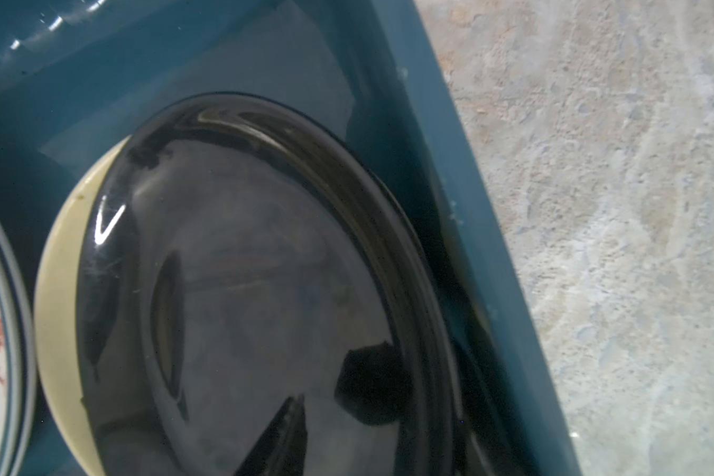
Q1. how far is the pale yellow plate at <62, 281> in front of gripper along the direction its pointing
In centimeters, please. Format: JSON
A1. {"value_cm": 4.6}

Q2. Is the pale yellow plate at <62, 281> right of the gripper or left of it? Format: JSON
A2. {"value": "left"}

